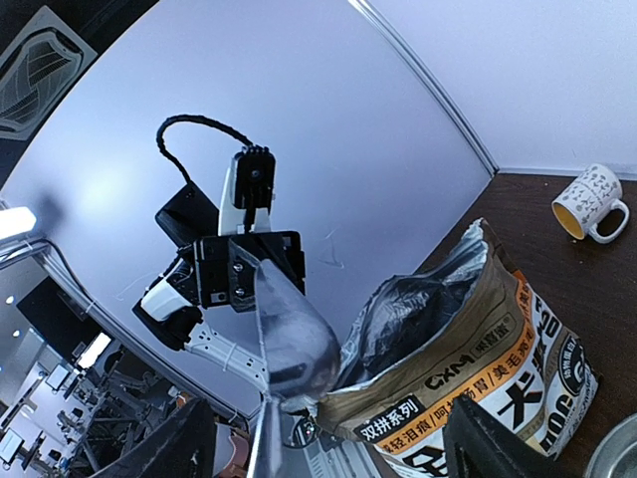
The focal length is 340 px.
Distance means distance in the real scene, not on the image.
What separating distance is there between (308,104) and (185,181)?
0.334 m

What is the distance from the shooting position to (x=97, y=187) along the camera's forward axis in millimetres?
655

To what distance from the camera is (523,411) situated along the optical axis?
0.671 feet

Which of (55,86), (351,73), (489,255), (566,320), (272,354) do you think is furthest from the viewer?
(55,86)

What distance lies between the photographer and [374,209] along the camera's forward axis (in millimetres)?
838

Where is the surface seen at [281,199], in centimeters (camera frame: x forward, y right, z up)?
(77.7, -9.8, 8.6)

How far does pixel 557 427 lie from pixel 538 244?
1.429 feet

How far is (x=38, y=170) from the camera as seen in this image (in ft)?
1.975

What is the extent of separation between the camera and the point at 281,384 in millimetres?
135

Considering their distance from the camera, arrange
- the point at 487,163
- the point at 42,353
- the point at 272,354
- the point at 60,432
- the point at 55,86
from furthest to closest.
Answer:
1. the point at 42,353
2. the point at 60,432
3. the point at 55,86
4. the point at 487,163
5. the point at 272,354

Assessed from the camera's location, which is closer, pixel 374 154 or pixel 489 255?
pixel 489 255

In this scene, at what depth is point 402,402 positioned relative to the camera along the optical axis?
229 millimetres

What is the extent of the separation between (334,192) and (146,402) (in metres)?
1.219

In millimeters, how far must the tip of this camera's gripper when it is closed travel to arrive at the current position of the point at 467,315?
142

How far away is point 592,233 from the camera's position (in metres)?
0.444

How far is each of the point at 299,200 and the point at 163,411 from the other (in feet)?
3.750

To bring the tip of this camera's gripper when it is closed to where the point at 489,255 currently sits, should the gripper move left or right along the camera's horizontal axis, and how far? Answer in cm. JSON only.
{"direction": "right", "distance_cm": 11.5}

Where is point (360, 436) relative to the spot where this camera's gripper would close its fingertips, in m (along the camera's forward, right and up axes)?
(0.143, 0.028, -0.103)

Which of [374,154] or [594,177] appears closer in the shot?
[594,177]

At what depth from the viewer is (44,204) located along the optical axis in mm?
620

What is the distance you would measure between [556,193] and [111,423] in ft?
14.379

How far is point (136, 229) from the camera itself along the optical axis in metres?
0.697

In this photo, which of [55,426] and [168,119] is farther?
[55,426]

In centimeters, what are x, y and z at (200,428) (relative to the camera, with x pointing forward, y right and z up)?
(8.5, -3.7, -5.7)

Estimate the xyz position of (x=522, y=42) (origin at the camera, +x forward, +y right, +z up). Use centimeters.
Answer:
(49.6, 38.0, 37.2)

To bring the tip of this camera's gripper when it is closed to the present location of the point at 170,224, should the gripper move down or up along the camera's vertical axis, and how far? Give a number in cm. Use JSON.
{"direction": "up", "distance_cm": 6.8}

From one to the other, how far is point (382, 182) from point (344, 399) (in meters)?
0.671
